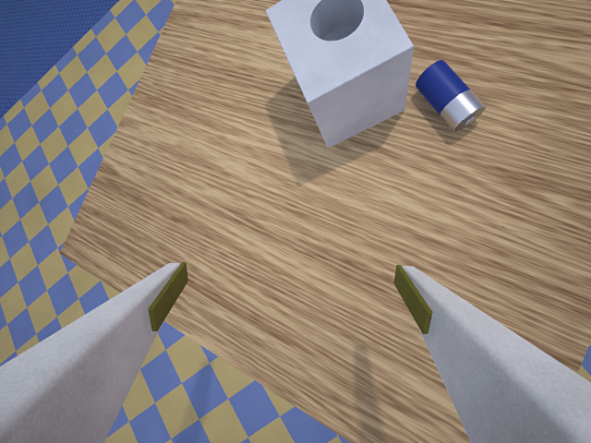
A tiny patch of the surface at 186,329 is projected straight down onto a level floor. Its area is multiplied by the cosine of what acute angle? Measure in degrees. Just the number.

1

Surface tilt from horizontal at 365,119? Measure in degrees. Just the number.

90

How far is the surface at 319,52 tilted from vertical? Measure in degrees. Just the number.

90

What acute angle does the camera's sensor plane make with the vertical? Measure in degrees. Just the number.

72

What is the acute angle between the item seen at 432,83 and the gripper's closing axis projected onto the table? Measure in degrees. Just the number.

59

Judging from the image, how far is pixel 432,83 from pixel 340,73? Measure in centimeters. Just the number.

9

